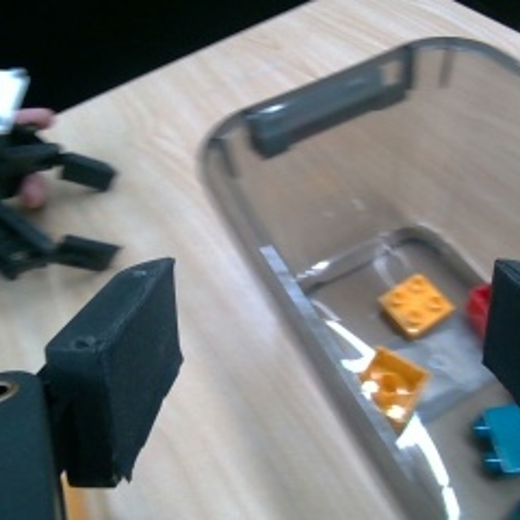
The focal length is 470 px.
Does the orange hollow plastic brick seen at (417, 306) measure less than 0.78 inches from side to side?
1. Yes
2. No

2.

